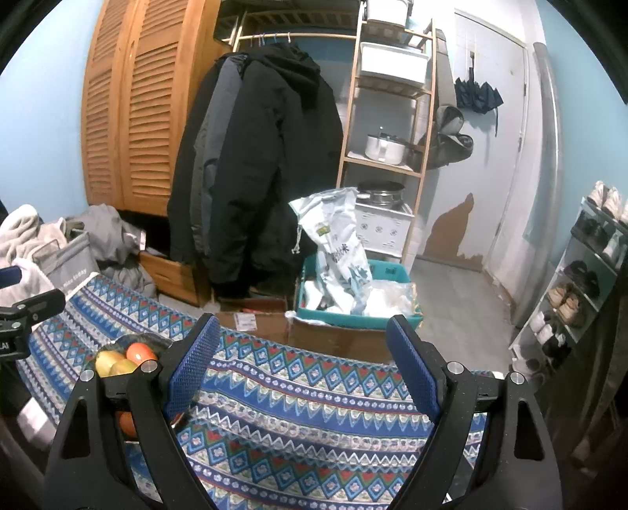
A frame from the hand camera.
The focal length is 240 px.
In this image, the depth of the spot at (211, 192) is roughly 0.635 m.
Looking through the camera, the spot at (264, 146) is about 0.597 m away.
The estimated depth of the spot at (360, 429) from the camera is 0.328 m.
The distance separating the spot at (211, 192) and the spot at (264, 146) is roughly 0.196 m.
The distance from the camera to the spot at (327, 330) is 0.626 m.
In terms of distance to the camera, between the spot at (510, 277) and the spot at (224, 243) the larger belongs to the spot at (510, 277).
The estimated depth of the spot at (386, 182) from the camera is 0.960 m.
